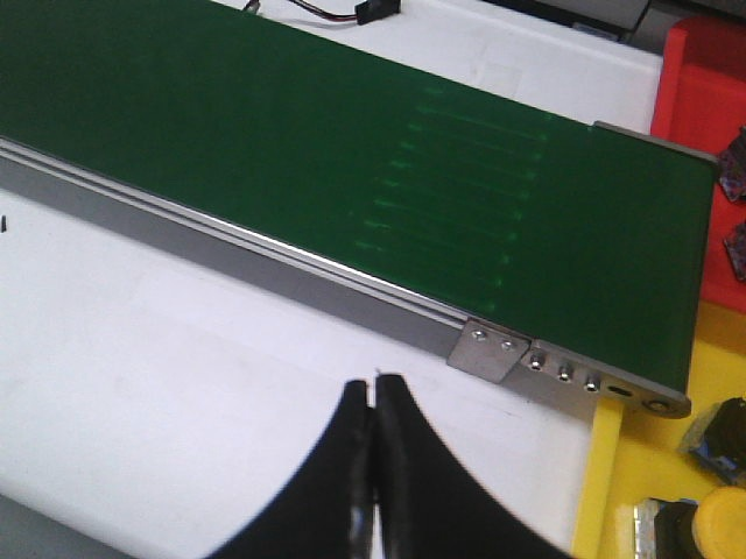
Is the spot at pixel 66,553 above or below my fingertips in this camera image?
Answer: below
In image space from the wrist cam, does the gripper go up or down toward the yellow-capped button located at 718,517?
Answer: down
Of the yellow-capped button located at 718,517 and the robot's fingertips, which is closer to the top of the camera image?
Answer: the robot's fingertips
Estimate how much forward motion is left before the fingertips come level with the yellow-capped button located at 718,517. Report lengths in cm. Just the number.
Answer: 9.6
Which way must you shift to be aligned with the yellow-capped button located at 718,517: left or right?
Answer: right
